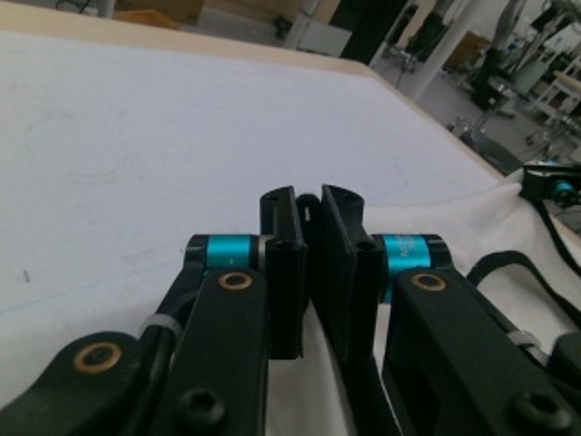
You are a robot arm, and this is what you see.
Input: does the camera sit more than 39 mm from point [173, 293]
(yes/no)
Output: Yes
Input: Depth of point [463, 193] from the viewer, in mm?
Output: 424 mm, roughly.
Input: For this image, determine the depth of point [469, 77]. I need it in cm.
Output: Roughly 366.2 cm.
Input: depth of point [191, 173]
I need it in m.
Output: Approximately 0.235 m.
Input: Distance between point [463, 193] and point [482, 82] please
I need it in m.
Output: Roughly 3.624 m in a straight line.
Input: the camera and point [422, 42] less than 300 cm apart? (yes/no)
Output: Yes
